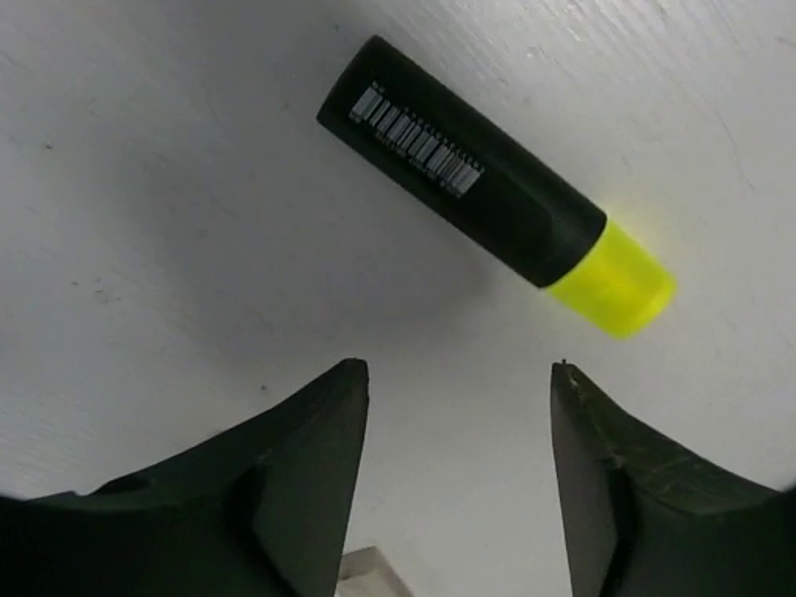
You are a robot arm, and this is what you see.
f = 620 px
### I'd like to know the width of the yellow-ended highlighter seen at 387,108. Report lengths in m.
Just about 0.025 m.

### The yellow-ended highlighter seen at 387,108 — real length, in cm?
Approximately 10.5 cm.

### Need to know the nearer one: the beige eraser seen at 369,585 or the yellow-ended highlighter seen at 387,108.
It's the yellow-ended highlighter.

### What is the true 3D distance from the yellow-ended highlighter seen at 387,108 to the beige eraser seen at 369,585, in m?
Approximately 0.198 m.

